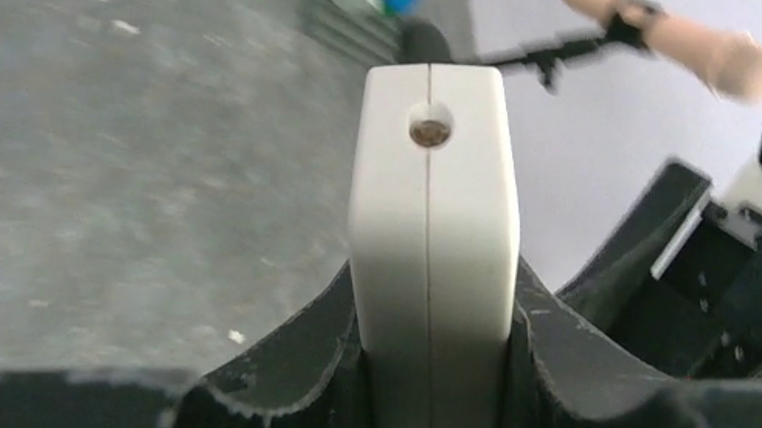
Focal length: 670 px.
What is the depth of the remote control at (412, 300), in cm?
8.4
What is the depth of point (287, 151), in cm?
49.6
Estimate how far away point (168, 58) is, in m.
0.40
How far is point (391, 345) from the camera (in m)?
0.09
